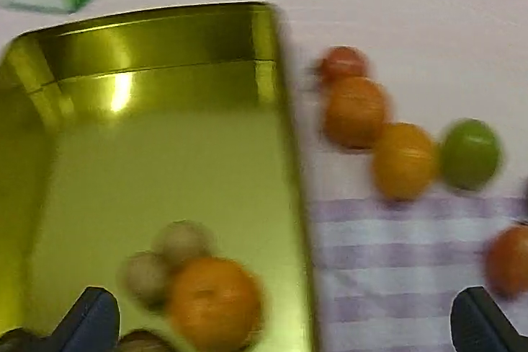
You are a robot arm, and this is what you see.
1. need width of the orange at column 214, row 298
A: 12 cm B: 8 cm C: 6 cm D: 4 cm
D: 4 cm
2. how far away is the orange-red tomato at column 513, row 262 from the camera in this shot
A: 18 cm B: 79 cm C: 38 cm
A: 18 cm
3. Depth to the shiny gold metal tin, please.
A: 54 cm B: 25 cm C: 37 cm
B: 25 cm
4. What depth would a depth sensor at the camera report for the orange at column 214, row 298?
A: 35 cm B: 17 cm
B: 17 cm
